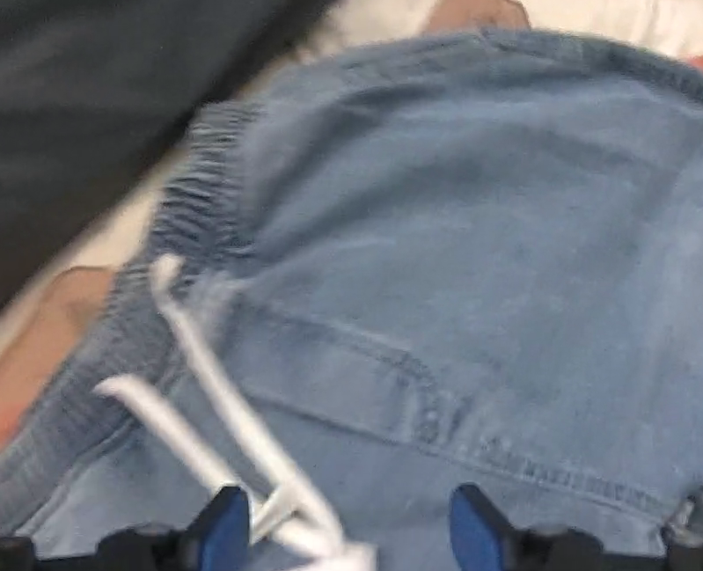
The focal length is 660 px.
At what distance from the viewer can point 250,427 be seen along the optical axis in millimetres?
285

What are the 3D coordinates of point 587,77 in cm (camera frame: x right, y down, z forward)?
(13.4, -12.2, 34.4)

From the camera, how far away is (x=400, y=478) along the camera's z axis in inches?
11.00

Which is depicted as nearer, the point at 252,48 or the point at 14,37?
the point at 14,37

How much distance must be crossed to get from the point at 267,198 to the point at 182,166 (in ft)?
0.171

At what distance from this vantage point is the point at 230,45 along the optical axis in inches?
14.03

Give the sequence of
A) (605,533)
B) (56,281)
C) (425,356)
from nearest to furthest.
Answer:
(605,533) → (425,356) → (56,281)

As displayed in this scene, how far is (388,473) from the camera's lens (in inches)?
11.05

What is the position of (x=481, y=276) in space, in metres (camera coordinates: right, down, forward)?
(0.064, -0.005, 0.316)

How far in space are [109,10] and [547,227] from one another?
25.3 cm

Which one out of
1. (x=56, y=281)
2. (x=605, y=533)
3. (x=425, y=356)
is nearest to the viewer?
(x=605, y=533)

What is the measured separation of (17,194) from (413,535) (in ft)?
0.870

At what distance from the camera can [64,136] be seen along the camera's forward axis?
1.046ft

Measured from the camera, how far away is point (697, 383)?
0.286 m

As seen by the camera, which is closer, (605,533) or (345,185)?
(605,533)

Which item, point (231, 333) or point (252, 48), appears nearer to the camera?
point (231, 333)

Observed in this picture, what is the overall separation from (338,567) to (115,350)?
150 millimetres

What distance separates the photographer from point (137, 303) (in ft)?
1.033

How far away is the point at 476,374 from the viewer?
0.296 m

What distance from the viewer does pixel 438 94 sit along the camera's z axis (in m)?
0.349

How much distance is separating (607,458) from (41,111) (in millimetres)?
325

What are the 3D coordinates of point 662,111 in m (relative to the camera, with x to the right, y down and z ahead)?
(0.180, -0.105, 0.339)

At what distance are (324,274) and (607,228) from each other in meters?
0.150
